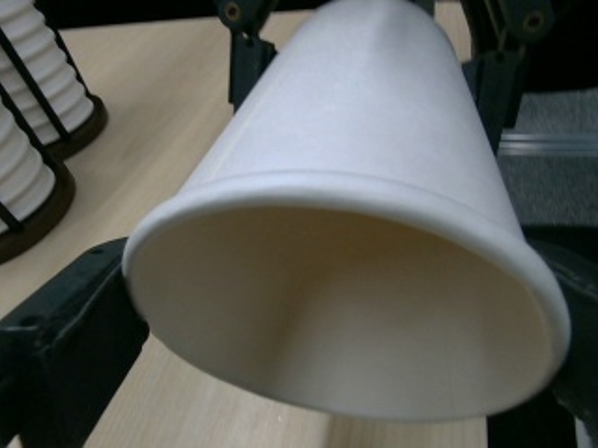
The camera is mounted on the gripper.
When you look at this photo, can you tell me which of the two, the spot at <531, 346> or the spot at <161, 370>, is positioned farther away from the camera that took it?
A) the spot at <161, 370>
B) the spot at <531, 346>
A
Range to the spot at <210, 342>?
A) 39.3cm
B) 9.2cm
C) 24.2cm
D) 15.0cm
B
For this image, is the spot at <199, 391> less than 40cm away from the camera?
A) Yes
B) No
A
What is the Euclidean distance between the spot at <94, 378> and the spot at <199, 391>?
A) 11.8cm
B) 3.6cm
C) 6.5cm
A
